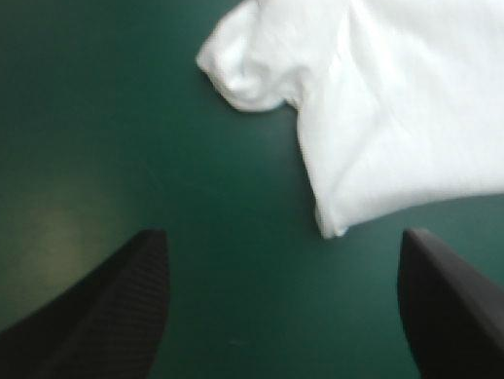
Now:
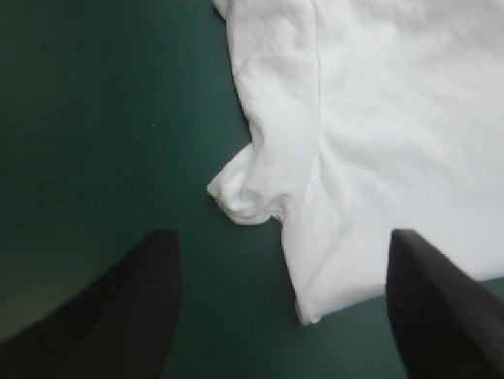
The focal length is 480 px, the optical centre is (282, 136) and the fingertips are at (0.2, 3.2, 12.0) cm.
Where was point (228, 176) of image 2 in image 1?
[224, 43]
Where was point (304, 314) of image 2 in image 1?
[326, 223]
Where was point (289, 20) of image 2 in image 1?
out of view
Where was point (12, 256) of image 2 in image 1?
out of view
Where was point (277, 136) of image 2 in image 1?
out of view
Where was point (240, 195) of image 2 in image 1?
[241, 69]
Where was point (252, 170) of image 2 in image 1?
[256, 34]
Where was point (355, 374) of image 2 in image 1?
[389, 295]
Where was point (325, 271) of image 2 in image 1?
[354, 171]
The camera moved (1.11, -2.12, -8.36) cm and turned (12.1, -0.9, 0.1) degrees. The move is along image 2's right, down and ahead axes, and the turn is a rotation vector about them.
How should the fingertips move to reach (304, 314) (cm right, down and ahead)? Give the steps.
Match in image 1: (326, 223)
Lens distortion: small
Without the rotation = (326, 223) rotated by (-12.1, 0.9, -0.1) degrees = (337, 334)
Disparity in x = 337 - 304 = 33 px
Pixels from centre = 337 - 282 = 55 px
Depth = (focal length * move right - pixels from centre * move ahead) / disparity = (480 * 1.11 - 55 * (-8.36)) / 33 = (532.8 - (-459.8)) / 33 = 992.6 / 33 = 30.1 cm
Right of the camera = (x - centre x) * depth / focal length = (304 - 282) * 30.1 / 480 = 1.4 cm
Down from the camera = (y - centre y) * depth / focal length = (314 - 136) * 30.1 / 480 = 11.2 cm
From the fingertips = (right, down, depth) - fingertips = (1.4, 11.2, 30.1) - (0.2, 3.2, 12.0) = (1.2, 8.0, 18.1) cm
Between the fingers? no
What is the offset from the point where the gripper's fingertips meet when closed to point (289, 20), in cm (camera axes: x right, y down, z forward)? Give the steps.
Match in image 1: out of view, so can't triangulate
Depth by eye ~ 34.1 cm
Right of the camera = (x - centre x) * depth / focal length = (289 - 282) * 34.1 / 480 = 0.5 cm
Down from the camera = (y - centre y) * depth / focal length = (20 - 136) * 34.1 / 480 = -8.2 cm
From the fingertips = (right, down, depth) - fingertips = (0.5, -8.2, 34.1) - (0.2, 3.2, 12.0) = (0.3, -11.4, 22.1) cm
Between the fingers? no
